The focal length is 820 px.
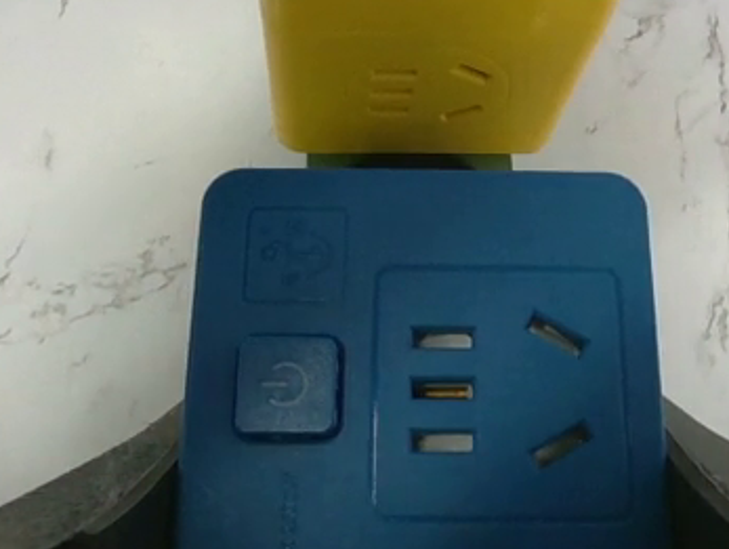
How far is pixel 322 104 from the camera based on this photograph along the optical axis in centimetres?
14.6

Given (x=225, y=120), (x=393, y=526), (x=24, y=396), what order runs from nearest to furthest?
(x=393, y=526) < (x=24, y=396) < (x=225, y=120)

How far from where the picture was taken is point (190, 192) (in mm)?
209

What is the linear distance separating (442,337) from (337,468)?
0.02 meters

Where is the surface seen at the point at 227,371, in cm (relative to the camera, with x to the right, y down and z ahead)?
(-1.7, 1.2, 10.3)

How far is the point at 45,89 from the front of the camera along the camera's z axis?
21.9 cm

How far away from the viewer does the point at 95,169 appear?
0.21 m

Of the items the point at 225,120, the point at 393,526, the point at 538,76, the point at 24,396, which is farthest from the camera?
the point at 225,120

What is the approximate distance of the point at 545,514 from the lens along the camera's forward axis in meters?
0.10

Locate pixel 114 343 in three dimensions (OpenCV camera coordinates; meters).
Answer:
(-0.058, 0.016, 0.196)

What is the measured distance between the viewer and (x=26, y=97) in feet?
0.71

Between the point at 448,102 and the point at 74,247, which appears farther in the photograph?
the point at 74,247

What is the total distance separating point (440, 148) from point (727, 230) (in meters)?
0.09

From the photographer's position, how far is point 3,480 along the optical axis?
18.6 centimetres

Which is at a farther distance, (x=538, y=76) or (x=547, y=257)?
(x=538, y=76)

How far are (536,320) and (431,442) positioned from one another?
0.067 ft

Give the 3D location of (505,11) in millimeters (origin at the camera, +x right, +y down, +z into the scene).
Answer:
(21, -40, 122)

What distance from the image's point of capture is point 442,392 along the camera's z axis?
10.3 centimetres

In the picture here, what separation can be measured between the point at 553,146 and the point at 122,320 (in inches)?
4.57

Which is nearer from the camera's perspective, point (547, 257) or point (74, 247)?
point (547, 257)

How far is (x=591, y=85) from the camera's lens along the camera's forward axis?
0.22 m

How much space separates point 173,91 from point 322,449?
14.4cm
